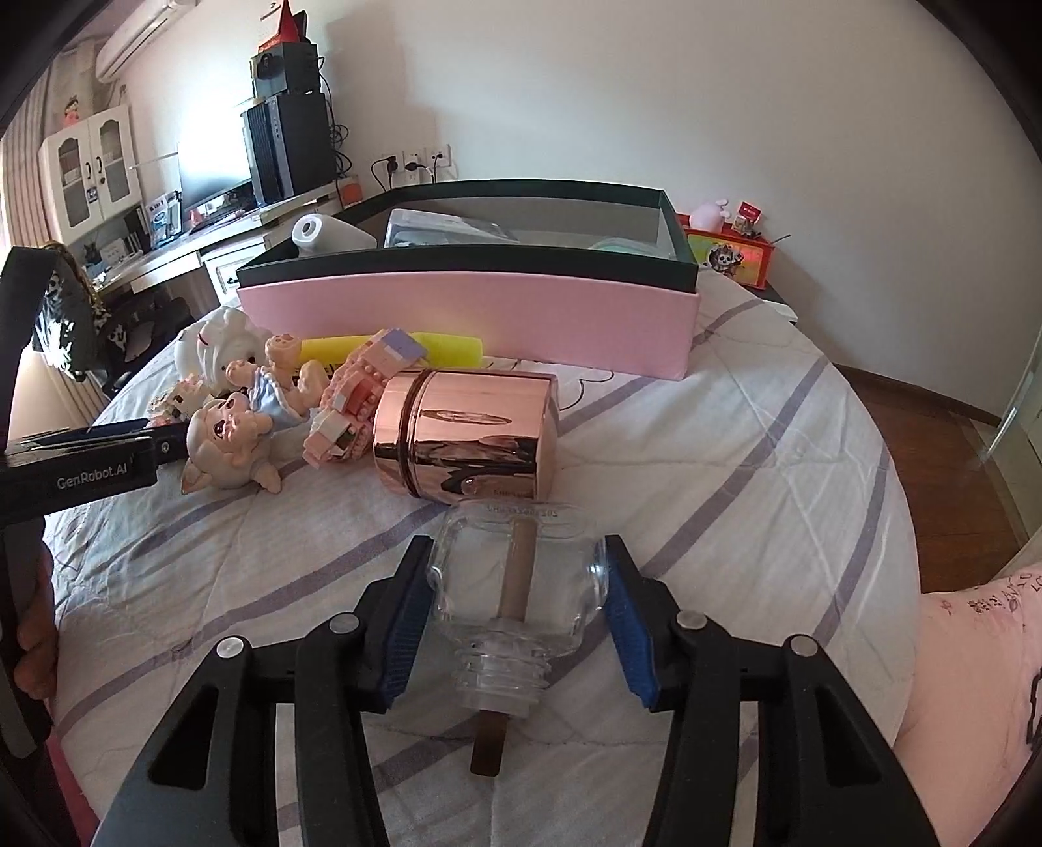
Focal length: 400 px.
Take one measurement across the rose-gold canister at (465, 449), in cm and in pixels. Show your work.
Physical size ~ 3.9 cm
Edges: (465, 370), (465, 496)
Size in pixels = 496 - 370 = 126 px
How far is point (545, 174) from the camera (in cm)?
111.2
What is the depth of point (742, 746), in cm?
7.1
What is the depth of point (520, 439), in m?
0.109
